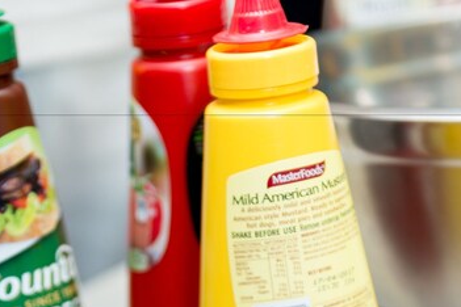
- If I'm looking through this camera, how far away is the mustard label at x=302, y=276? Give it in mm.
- Approximately 913 mm
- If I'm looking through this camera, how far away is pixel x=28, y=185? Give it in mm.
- Approximately 969 mm
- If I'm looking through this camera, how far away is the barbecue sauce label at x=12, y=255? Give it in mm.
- Approximately 969 mm
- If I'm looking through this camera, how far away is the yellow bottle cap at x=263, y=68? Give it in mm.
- Approximately 895 mm
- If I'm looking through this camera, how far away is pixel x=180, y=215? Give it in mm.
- Approximately 982 mm
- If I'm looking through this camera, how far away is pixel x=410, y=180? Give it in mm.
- Approximately 1001 mm
